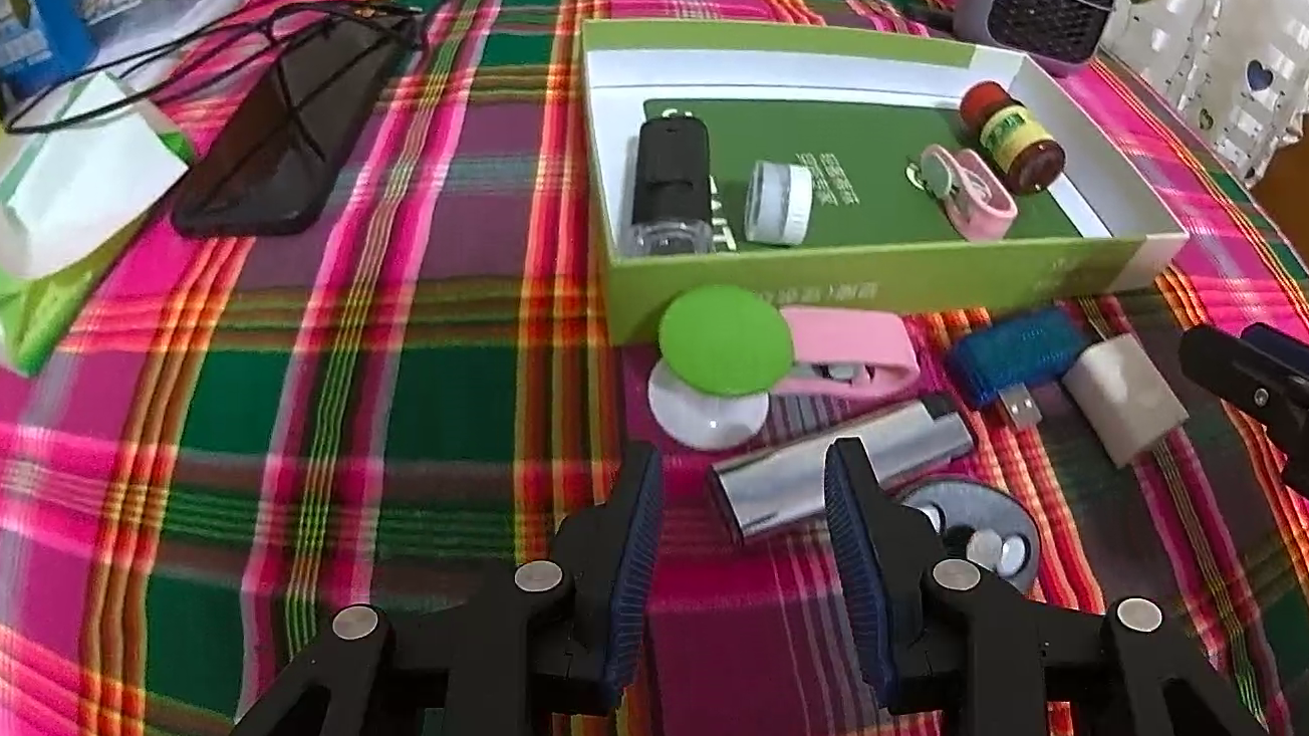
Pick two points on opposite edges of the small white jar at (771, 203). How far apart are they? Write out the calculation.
Actual span ≈ 2.0 cm
Endpoints: (747, 200), (811, 208)
Span in pixels = √((811 − 747)² + (208 − 200)²) = 64 px
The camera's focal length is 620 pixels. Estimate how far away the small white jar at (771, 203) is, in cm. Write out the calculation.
Distance = focal length × actual span ÷ span in pixels = 620 × 2.0 ÷ 64 = 19.4 cm
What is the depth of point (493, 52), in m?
0.274
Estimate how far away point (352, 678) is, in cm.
5.2
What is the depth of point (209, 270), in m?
0.164
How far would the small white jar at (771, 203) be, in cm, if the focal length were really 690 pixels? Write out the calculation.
Distance = focal length × actual span ÷ span in pixels = 690 × 2.0 ÷ 64 = 21.6 cm
